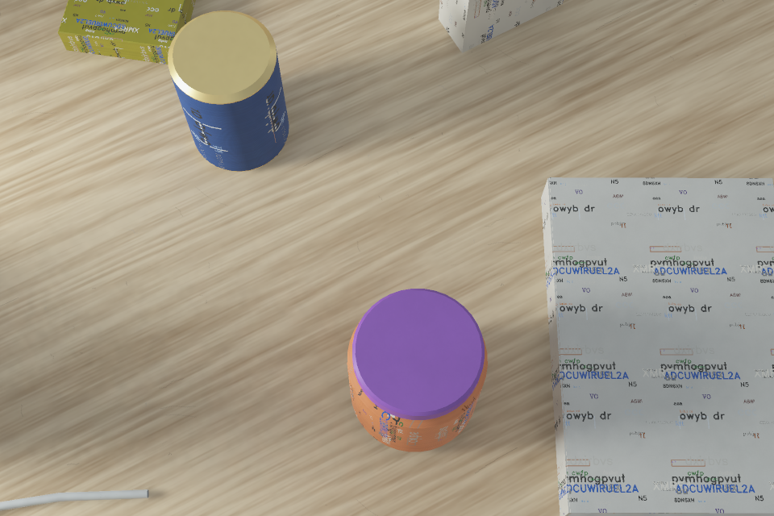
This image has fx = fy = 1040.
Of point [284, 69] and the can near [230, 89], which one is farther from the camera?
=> point [284, 69]
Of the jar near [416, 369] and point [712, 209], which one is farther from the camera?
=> point [712, 209]
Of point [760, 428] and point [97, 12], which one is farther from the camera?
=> point [97, 12]
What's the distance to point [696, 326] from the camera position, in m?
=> 0.711
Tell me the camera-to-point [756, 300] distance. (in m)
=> 0.718
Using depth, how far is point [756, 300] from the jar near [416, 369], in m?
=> 0.257
